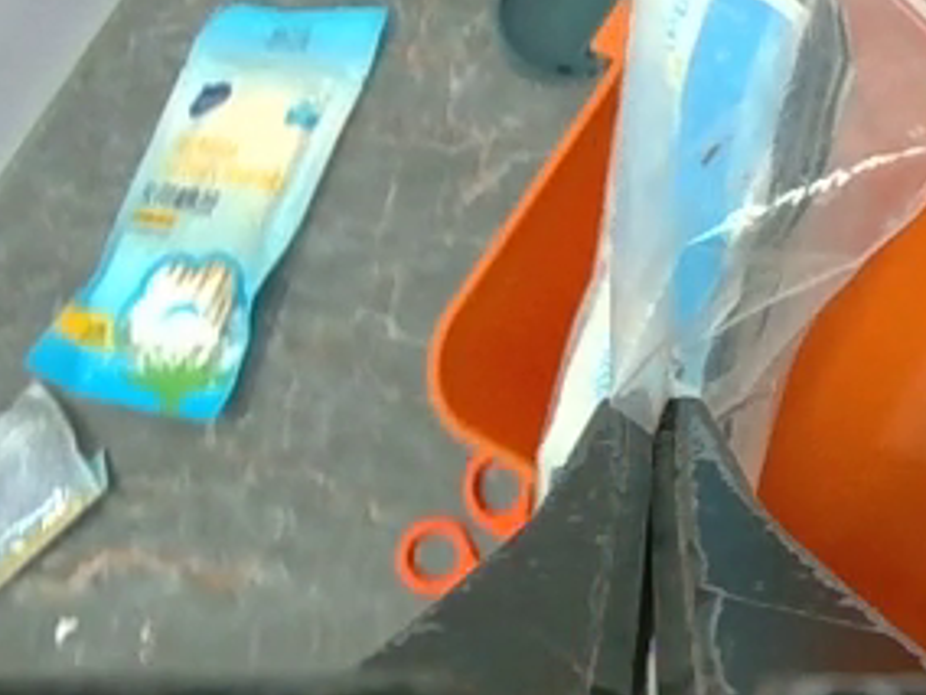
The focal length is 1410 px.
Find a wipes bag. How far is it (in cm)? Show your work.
Location: (141, 344)
Opposite edges: (118, 399), (312, 10)
Apparent size = sqrt((312 - 118)^2 + (399 - 10)^2) = 435 px
Actual size: about 17.3 cm
Distance from the camera = focal length * actual size / apparent size = 1410 * 17.3 / 435 = 56.1 cm
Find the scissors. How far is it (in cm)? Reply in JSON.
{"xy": [438, 530], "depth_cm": 45.1}
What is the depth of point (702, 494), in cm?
11.1
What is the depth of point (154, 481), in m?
0.512
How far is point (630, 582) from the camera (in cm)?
9.4
